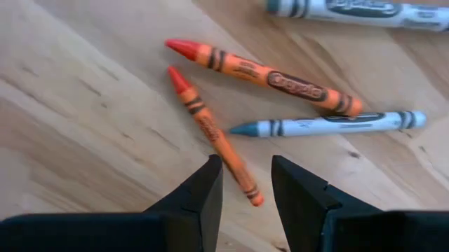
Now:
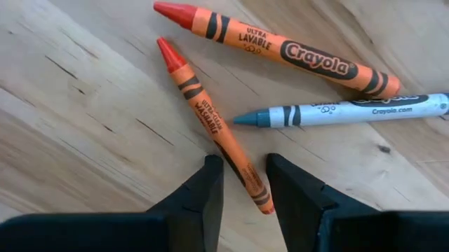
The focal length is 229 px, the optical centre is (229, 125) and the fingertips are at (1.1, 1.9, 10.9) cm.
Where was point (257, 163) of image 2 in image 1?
[249, 164]
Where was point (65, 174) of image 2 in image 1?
[88, 171]
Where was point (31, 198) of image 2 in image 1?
[57, 190]
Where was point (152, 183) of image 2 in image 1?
[160, 179]
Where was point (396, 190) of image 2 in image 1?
[365, 187]
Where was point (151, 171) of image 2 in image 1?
[159, 170]
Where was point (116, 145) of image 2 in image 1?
[132, 148]
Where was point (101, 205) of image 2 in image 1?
[117, 196]
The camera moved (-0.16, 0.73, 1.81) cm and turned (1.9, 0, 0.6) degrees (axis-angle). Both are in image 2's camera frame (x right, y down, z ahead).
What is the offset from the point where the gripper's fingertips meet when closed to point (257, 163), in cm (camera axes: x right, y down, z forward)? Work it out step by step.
Match in image 1: (249, 164)
Lens distortion: small
With the camera's turn undone = (249, 164) rotated by (-1.9, 0, -0.6) degrees = (250, 172)
Parallax in y = 172 − 163 = 9 px, too small to triangulate
Depth by eye ≈ 9.4 cm
Right of the camera = (x − centre x) × depth / focal length = (257 − 229) × 9.4 / 229 = 1.1 cm
Down from the camera = (y − centre y) × depth / focal length = (163 − 125) × 9.4 / 229 = 1.6 cm
Offset = (right, down, depth) − fingertips = (1.1, 1.6, 9.4) − (1.1, 1.9, 10.9) = (0.0, -0.3, -1.5) cm
If I closed now, would that point be between the fingertips? yes
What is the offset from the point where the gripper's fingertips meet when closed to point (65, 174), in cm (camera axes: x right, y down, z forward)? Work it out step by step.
Match in image 1: (88, 171)
Lens distortion: small
With the camera's turn undone = (88, 171) rotated by (-1.9, 0, -0.6) degrees = (87, 180)
Parallax in x = 87 − 65 = 22 px
Pixels from centre = 87 − 229 = -142 px
Depth = (focal length × move right − pixels from centre × move ahead) / parallax = (229 × (-0.16) − (-142) × 1.81) / 22 = (-36.64 − (-257.02)) / 22 = 220.38 / 22 = 10.0 cm
Right of the camera = (x − centre x) × depth / focal length = (65 − 229) × 10.0 / 229 = -7.2 cm
Down from the camera = (y − centre y) × depth / focal length = (174 − 125) × 10.0 / 229 = 2.1 cm
Offset = (right, down, depth) − fingertips = (-7.2, 2.1, 10.0) − (1.1, 1.9, 10.9) = (-8.3, 0.2, -0.9) cm
If I closed now, would that point be between the fingertips? no
